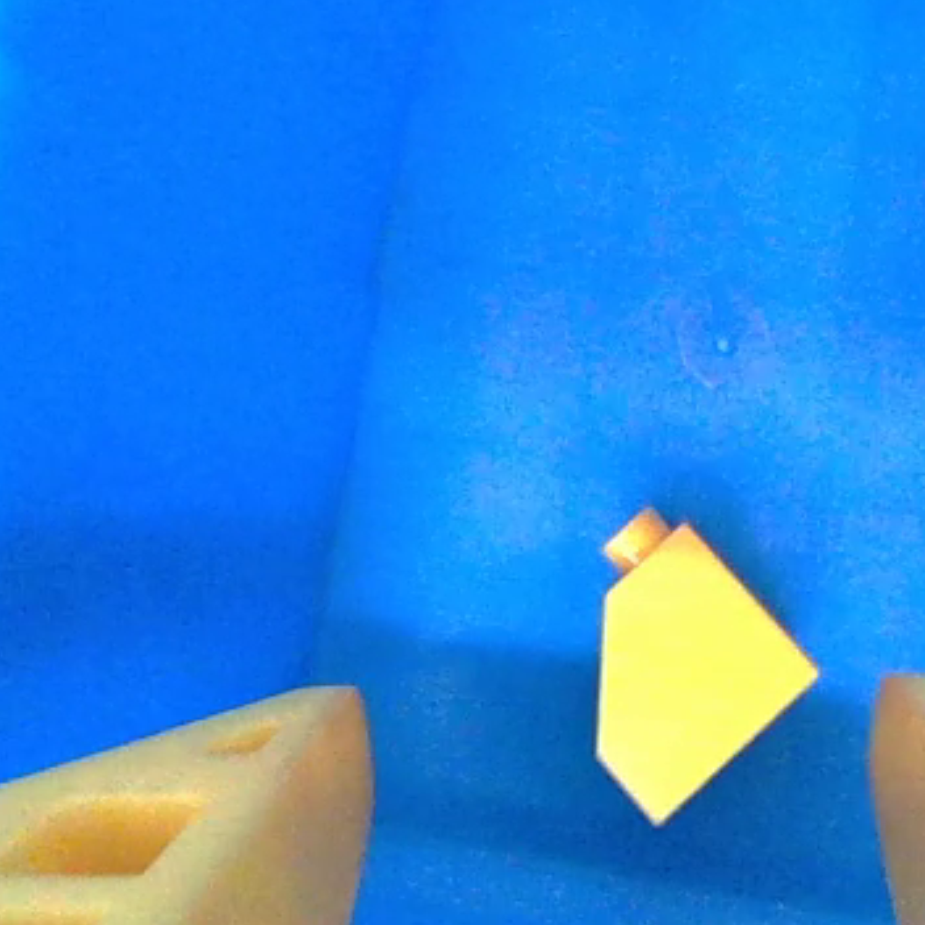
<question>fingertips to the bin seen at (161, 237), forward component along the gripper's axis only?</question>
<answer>Roughly 3.7 cm ahead of the tips.</answer>
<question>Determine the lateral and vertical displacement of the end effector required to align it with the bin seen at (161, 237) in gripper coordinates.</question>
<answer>It's 5.0 cm to the left and 3.4 cm up in the gripper's frame.</answer>
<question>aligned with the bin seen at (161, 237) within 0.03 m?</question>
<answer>No.</answer>
